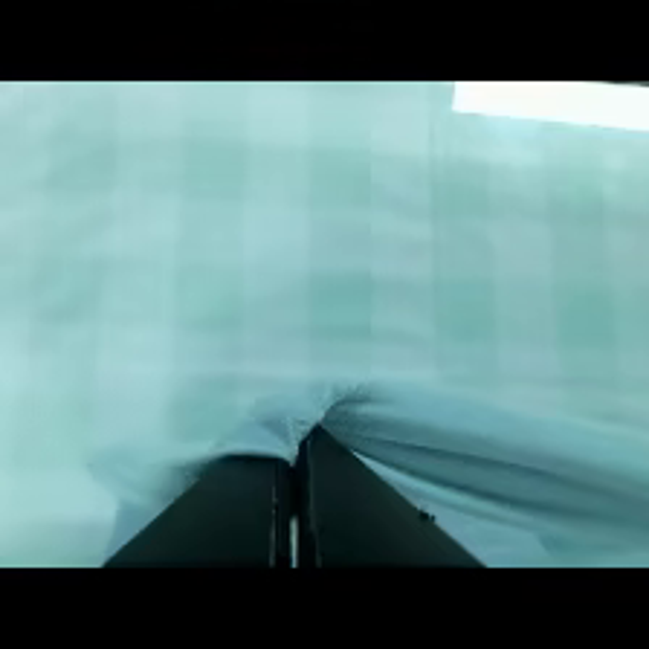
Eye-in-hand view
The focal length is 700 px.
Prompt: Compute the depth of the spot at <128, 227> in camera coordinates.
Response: 39.3 centimeters

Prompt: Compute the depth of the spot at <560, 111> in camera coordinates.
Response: 44.6 centimeters

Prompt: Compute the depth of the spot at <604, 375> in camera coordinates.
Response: 41.3 centimeters

